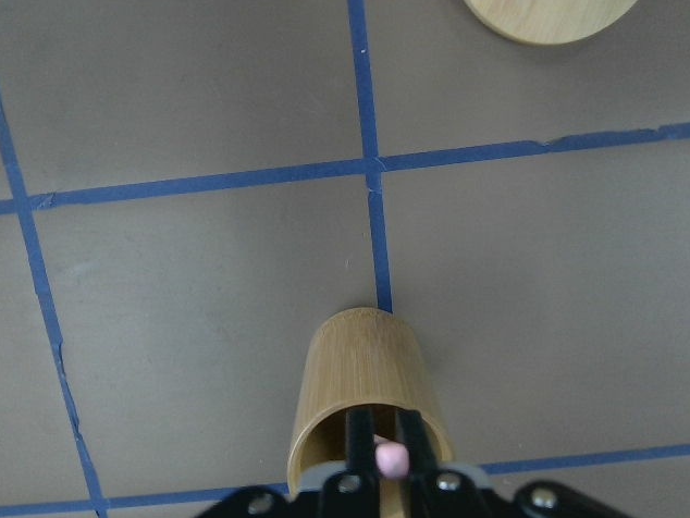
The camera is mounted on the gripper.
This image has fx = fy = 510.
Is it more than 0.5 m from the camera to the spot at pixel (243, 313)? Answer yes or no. No
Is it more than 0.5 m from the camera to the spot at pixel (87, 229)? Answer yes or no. No
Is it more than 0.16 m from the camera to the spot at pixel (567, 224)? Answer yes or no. Yes
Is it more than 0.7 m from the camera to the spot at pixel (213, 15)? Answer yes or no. No
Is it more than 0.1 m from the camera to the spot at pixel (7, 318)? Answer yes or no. Yes
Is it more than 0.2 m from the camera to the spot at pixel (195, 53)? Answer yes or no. Yes
